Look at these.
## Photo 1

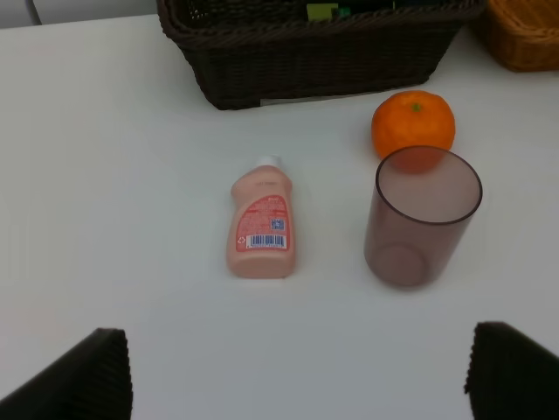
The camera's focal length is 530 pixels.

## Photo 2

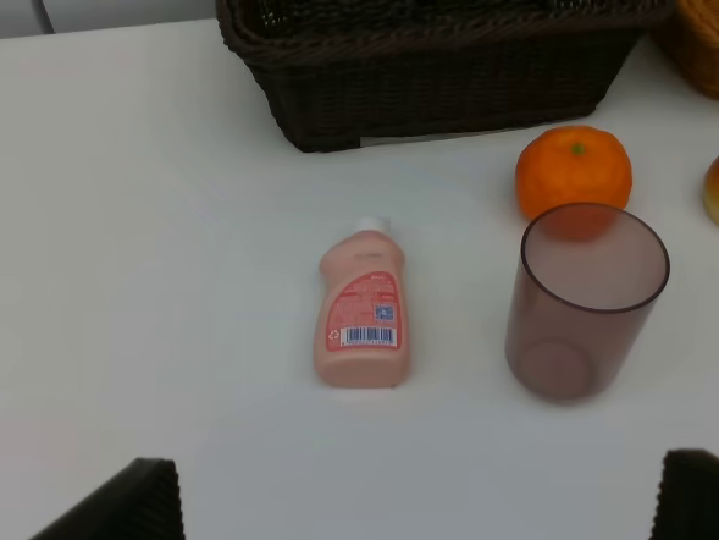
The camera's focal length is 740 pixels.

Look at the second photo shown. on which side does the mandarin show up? right
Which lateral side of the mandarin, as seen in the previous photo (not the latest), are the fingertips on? left
